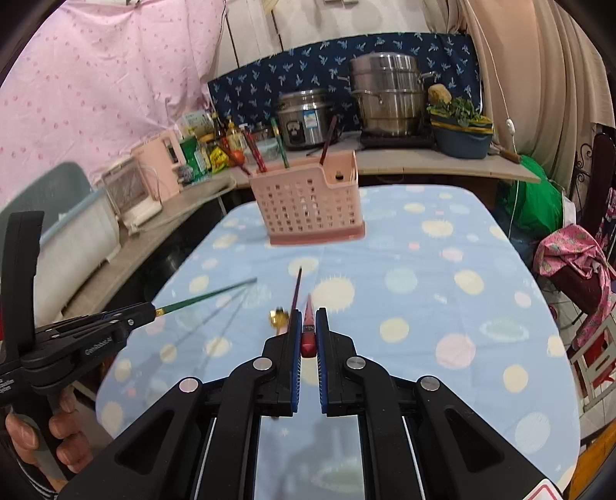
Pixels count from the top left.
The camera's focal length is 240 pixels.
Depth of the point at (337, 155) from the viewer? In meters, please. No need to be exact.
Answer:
About 0.40 meters.
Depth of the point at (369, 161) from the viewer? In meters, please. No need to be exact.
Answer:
About 0.69 meters.
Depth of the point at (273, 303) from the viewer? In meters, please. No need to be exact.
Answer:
About 0.35 meters.
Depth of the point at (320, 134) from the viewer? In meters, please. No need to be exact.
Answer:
About 0.90 meters.
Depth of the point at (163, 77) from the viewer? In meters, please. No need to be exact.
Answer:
About 0.75 meters.
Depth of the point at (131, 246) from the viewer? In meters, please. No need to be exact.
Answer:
About 0.50 meters.
